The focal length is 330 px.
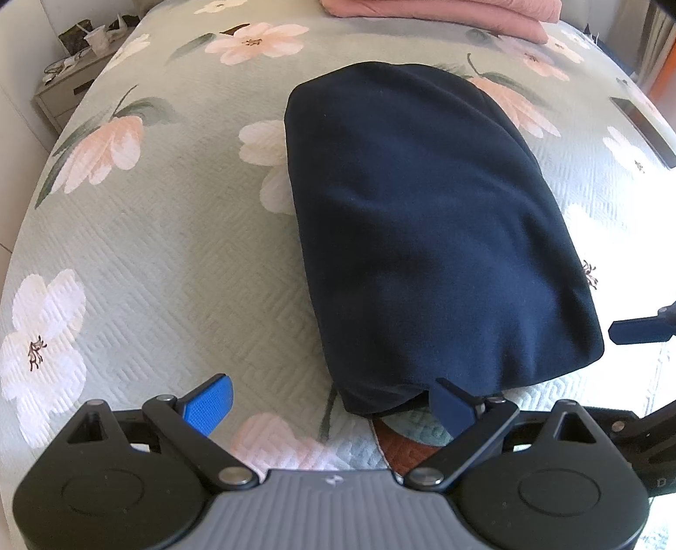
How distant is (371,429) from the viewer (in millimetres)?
200

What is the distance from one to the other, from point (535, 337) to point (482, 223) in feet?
0.274

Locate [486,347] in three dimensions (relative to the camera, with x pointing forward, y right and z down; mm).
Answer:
(175, 87, 41)

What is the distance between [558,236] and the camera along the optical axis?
0.199 metres

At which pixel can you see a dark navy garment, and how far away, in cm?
[427,228], 17.9 cm

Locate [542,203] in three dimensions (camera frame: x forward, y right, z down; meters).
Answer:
(0.205, 0.150, -0.055)

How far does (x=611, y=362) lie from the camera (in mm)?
212

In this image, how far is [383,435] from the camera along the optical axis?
198 mm

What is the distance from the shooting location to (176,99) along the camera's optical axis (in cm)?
35.3

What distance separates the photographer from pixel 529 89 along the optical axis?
38.0cm

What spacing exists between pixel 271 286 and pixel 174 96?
32.5cm

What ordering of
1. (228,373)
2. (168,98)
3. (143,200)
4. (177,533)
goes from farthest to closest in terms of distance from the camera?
(168,98)
(143,200)
(228,373)
(177,533)

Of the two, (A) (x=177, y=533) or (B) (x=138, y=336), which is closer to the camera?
(A) (x=177, y=533)

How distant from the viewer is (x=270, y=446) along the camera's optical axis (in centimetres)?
19.4

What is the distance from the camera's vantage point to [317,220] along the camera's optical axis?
0.194m

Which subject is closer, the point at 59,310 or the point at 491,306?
the point at 491,306

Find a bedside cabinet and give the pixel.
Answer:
(68, 88)

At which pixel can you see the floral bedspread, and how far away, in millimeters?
(160, 262), 251 millimeters

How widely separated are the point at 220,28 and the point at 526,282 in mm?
651

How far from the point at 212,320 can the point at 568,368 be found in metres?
0.266
